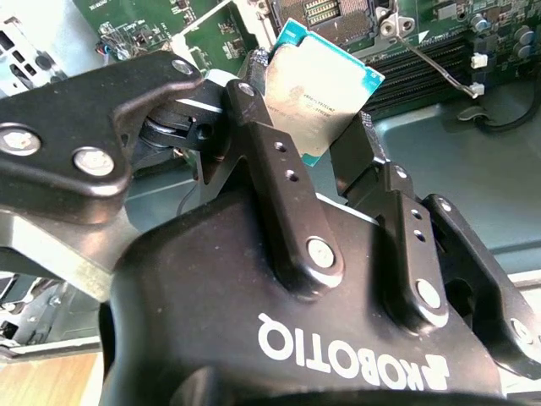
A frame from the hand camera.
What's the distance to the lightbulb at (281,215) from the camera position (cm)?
Not in the image.

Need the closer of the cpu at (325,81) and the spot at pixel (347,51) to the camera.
The cpu at (325,81).

